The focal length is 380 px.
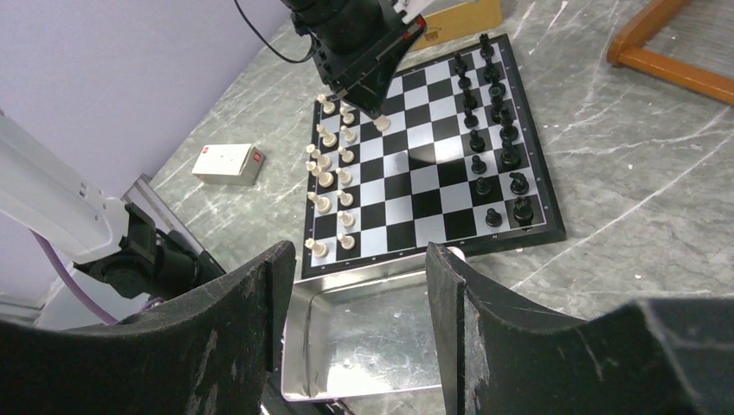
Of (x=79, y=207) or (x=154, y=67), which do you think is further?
(x=154, y=67)

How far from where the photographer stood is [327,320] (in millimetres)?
413

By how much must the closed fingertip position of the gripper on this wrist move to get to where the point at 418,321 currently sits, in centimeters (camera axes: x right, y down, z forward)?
(5.0, 9.6, 22.2)

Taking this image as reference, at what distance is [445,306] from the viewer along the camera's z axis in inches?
4.18

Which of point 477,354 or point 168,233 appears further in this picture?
point 168,233

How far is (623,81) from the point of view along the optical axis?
39.6 cm

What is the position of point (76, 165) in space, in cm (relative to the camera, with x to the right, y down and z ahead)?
(-50.4, -6.8, 63.0)

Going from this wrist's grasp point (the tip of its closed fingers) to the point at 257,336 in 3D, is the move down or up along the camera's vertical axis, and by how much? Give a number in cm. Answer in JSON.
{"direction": "down", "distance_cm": 1.8}

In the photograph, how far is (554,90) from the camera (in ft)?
1.40

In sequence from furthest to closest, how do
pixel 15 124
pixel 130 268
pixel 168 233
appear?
pixel 168 233 > pixel 130 268 > pixel 15 124

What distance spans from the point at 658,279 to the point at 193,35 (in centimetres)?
75.6

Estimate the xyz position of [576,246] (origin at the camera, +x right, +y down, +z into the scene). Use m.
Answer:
(0.187, 0.038, 0.344)

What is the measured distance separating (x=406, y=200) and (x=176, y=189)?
443 millimetres

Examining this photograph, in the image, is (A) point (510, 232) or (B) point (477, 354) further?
(A) point (510, 232)

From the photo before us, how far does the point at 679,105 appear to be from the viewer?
0.36m

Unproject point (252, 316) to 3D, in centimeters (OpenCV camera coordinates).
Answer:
(-3.2, 3.0, 10.0)

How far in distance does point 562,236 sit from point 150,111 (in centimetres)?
69.0

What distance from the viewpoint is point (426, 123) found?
0.46 m

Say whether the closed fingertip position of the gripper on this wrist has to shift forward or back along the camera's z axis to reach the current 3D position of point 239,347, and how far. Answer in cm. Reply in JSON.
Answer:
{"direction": "back", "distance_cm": 5.9}

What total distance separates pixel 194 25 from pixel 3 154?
45.7 cm

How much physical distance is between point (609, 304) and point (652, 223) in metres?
0.08

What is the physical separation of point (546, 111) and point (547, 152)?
5.4cm

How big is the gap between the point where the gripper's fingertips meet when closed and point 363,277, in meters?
0.27

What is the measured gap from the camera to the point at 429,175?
1.394 ft

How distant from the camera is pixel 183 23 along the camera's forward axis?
0.65m

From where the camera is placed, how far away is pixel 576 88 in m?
0.41

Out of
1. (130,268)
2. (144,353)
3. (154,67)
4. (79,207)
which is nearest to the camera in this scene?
(144,353)
